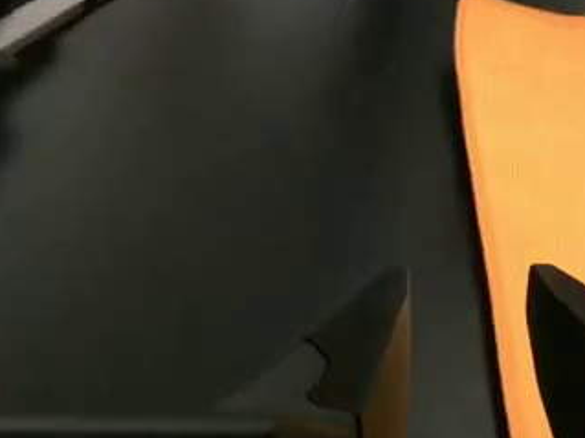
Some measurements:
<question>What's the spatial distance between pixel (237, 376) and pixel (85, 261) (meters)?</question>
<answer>Looks like 0.062 meters.</answer>
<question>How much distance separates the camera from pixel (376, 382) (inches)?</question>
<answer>2.6 inches.</answer>
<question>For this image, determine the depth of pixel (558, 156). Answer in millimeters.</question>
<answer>Close to 222 millimeters.</answer>
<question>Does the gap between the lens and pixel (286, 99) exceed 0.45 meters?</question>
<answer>no</answer>
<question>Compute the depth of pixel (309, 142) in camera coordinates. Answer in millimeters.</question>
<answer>About 231 millimeters.</answer>
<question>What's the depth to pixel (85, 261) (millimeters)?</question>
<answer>That's 201 millimeters.</answer>
